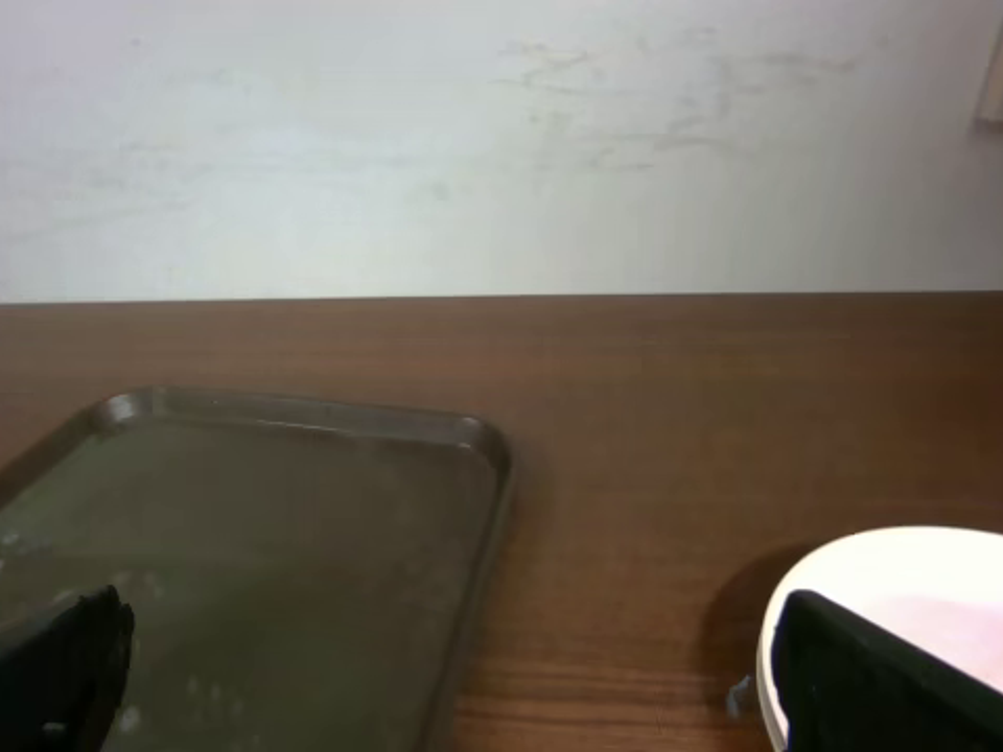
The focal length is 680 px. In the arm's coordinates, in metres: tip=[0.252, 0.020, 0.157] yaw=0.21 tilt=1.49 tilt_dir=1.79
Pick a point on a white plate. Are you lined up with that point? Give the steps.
White plate: at (999, 602)
Where the gripper would land if lowered vertically: below the picture
Gap right in the picture ≈ 0.223 m
Gap up in the picture ≈ 0.139 m
Picture right, in the arm's axes = (cos(yaw), sin(yaw)) = (cos(0.21), sin(0.21)) = (0.978, 0.208)
Picture up, in the arm's axes = (-sin(yaw), cos(yaw)) = (-0.208, 0.978)
Move = gap right × picture right + gap up × picture up = 0.223 × (0.978, 0.208) + 0.139 × (-0.208, 0.978) = (0.189, 0.182) m
Goal = tip + move = (0.252, 0.020) + (0.189, 0.182) = (0.441, 0.202) m
Length of the move = √(0.189² + 0.182²) = 0.262 m
Lined up (within 0.02 m)? 0.262 ≥ 0.02, so no
